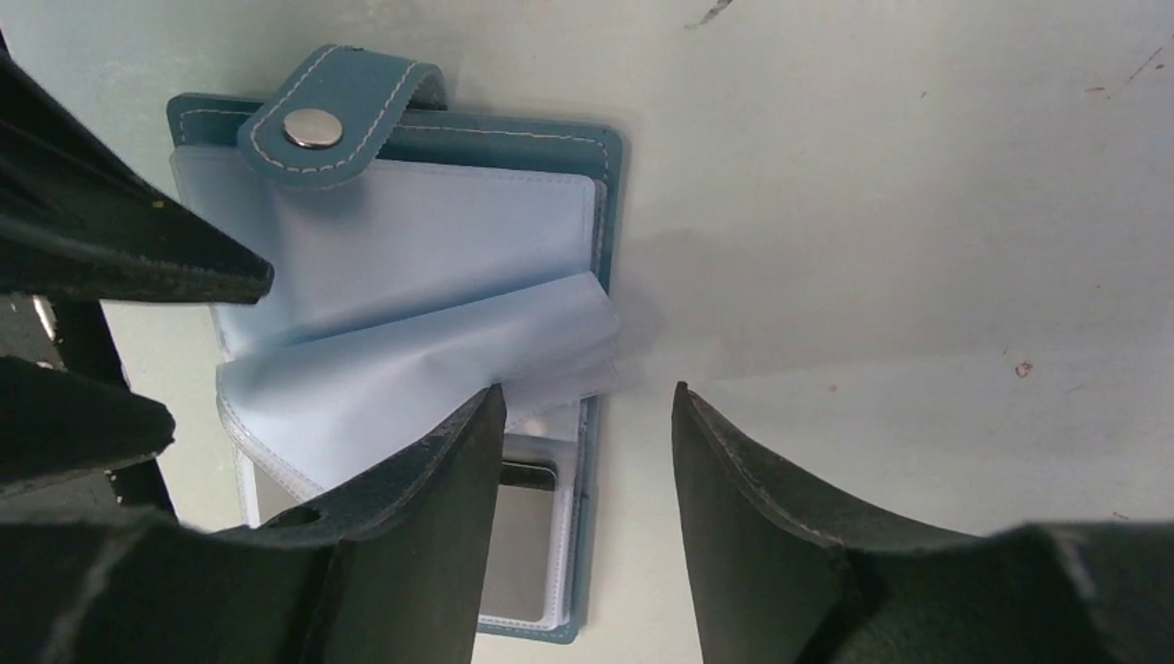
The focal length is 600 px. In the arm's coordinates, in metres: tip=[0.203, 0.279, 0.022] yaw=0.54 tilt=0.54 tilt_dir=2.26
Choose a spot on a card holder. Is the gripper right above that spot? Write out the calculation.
Card holder: at (413, 139)
Spot straight below the gripper: (587, 390)
Gap right in the image ~ -0.040 m
Gap up in the image ~ 0.062 m
Image right, in the arm's axes = (cos(yaw), sin(yaw)) = (cos(0.54), sin(0.54)) = (0.858, 0.514)
Image up, in the arm's axes = (-sin(yaw), cos(yaw)) = (-0.514, 0.858)
Move = gap right * image right + gap up * image up = -0.040 * (0.858, 0.514) + 0.062 * (-0.514, 0.858) = (-0.066, 0.033) m
Goal = tip + move = (0.203, 0.279) + (-0.066, 0.033) = (0.137, 0.312) m
Distance to move = sqrt((-0.066)**2 + 0.033**2) = 0.074 m
Lined up (within 0.02 m)? 0.074 >= 0.02, so no
